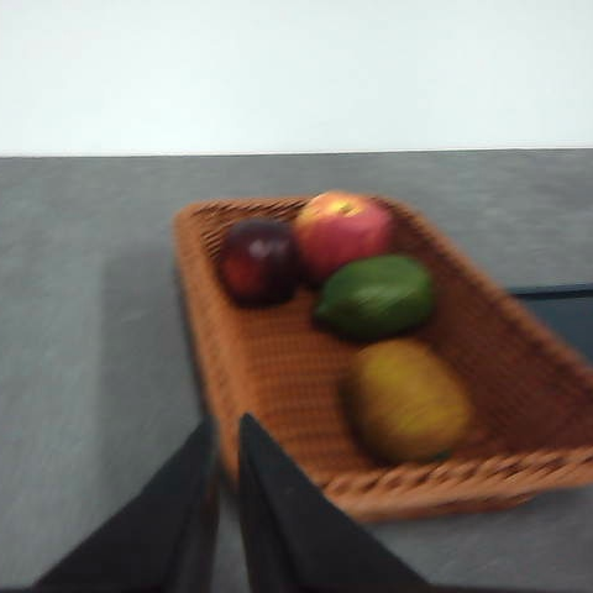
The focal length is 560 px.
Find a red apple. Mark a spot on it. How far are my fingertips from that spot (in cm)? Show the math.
Where the fingertips would meet: pixel (233, 432), depth ≈ 12.3 cm
Red apple: pixel (341, 227), depth ≈ 39.6 cm
Forward = object depth - fingertip depth = 39.6 - 12.3 = 27.3 cm
Right of the fingertips ≈ 7.8 cm
Down from the fingertips ≈ -7.9 cm
Straight-line distance = sqrt(forward^2 + right^2 + down^2) = sqrt(27.3^2 + 7.8^2 + (-7.9)^2) = 29.5 cm
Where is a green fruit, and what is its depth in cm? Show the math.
Pixel: (377, 297)
Edges: (314, 313), (431, 284)
Size in the image = sqrt((431 - 314)^2 + (313 - 284)^2) = 121 px
Real size ≈ 7.9 cm
Depth = focal length * real size / size in the image = 560 * 7.9 / 121 = 36.6 cm
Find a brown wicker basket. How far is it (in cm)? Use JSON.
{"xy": [542, 435], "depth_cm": 28.9}
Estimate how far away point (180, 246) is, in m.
0.39
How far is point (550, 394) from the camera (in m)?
0.29
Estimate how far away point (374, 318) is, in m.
0.36
